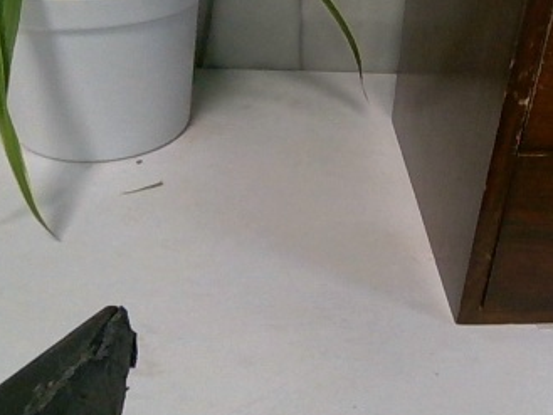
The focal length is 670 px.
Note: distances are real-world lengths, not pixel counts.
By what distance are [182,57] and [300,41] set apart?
0.16 meters

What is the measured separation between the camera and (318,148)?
54.2cm

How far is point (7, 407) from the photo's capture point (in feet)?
0.25

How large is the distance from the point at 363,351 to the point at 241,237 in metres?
0.12

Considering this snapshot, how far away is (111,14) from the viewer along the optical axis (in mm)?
431

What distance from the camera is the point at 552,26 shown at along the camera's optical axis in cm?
27.0

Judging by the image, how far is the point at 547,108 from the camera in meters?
0.29

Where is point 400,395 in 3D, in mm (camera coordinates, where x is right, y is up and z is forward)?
(62, -93, 328)

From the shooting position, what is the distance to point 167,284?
40.1 centimetres

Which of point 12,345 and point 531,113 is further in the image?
point 12,345

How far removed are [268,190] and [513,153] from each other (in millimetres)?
218

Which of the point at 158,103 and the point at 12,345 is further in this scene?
the point at 158,103

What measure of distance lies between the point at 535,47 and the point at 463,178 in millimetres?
95

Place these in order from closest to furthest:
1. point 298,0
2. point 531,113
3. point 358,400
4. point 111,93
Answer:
point 531,113 → point 358,400 → point 111,93 → point 298,0

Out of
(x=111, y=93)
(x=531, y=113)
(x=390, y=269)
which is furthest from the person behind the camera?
(x=111, y=93)

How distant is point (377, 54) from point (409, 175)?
0.17 m

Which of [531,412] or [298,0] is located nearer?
[531,412]

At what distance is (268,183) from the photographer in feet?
1.63

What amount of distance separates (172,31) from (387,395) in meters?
0.29

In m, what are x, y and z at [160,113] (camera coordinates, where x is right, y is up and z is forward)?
(-0.085, 0.070, 0.512)

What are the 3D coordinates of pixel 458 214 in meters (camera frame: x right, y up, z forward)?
(0.100, -0.004, 0.362)

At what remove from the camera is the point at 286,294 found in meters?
0.39

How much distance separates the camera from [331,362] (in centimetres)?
34.8
